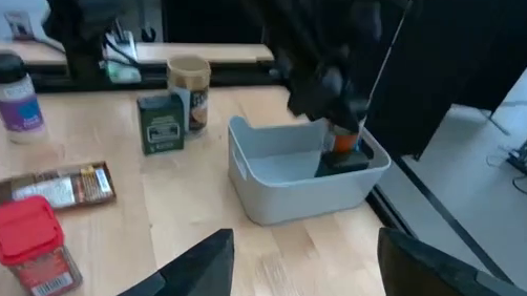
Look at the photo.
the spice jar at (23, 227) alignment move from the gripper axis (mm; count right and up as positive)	-223, -79
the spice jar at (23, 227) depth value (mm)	284
